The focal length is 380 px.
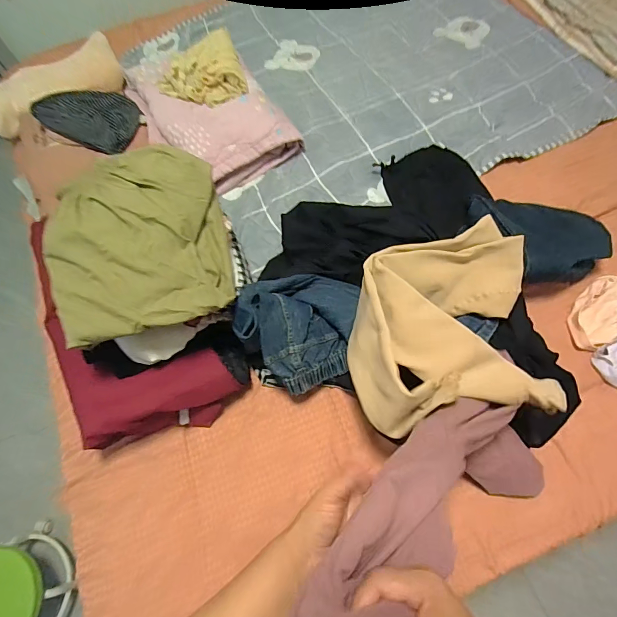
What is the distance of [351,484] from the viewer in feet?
1.234

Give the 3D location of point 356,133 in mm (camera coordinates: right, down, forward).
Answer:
(134, -487, 1057)

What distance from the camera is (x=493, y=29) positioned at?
1.223 metres

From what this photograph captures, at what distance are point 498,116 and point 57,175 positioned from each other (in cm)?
115.0

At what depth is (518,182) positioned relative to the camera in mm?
963

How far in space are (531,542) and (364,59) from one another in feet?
4.299

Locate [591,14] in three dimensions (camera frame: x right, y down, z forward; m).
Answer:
(0.863, -0.898, 1.161)

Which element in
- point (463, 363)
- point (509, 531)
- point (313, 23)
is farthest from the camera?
point (313, 23)

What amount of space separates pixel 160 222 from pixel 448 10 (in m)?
1.293

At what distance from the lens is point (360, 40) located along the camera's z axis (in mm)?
1224

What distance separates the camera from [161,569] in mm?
685

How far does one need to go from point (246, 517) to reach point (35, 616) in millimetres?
787

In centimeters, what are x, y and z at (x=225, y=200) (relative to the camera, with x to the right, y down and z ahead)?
(-21.4, -27.6, 97.9)

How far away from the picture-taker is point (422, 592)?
11.31 inches

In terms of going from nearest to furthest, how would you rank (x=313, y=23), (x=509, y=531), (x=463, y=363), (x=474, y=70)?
(x=463, y=363) → (x=509, y=531) → (x=474, y=70) → (x=313, y=23)

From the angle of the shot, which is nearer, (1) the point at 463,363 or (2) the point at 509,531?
(1) the point at 463,363

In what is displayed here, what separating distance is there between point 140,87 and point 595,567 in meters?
1.776

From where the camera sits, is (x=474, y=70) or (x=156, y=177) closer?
(x=156, y=177)

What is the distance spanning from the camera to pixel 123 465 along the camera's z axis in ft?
2.468

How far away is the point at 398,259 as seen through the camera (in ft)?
2.225

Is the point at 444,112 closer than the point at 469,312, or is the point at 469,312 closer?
the point at 469,312

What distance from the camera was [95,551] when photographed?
2.294 ft

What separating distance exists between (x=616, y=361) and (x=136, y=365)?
91.9 centimetres
